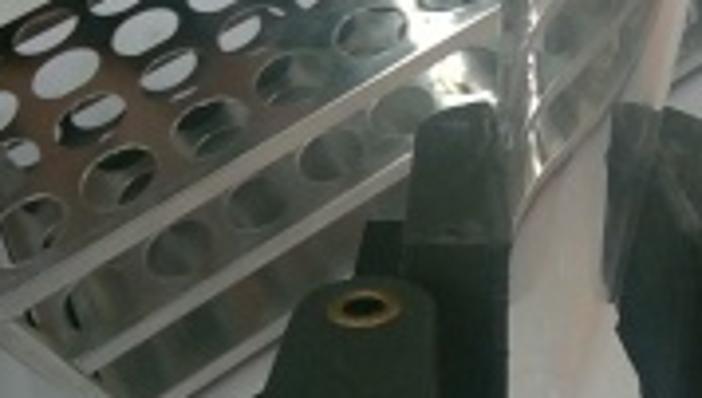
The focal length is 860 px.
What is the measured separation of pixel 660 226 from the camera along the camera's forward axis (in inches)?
3.19

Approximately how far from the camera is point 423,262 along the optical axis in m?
0.079

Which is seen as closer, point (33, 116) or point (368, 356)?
point (368, 356)

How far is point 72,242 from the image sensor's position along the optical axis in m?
0.203

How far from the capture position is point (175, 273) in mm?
231

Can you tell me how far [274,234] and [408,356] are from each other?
16.0 cm

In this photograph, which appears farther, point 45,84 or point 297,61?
point 45,84

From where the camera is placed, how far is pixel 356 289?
0.079 metres

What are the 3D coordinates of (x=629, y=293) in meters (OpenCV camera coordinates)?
(0.031, 0.011, 0.092)

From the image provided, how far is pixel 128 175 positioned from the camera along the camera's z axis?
0.213 meters

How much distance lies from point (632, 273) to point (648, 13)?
0.032 metres

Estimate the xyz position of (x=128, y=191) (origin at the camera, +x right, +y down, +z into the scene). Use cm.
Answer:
(-5.0, -0.2, 21.0)

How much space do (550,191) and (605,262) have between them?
0.012 m

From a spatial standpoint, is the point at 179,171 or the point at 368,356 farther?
the point at 179,171

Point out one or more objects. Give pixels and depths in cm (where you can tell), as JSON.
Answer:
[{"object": "metal rack", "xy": [234, 45], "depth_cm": 23.2}, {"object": "clear glass test tube", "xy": [589, 68]}]

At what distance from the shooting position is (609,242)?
0.289 ft

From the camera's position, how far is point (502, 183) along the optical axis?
87 mm

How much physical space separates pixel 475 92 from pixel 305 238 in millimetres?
61
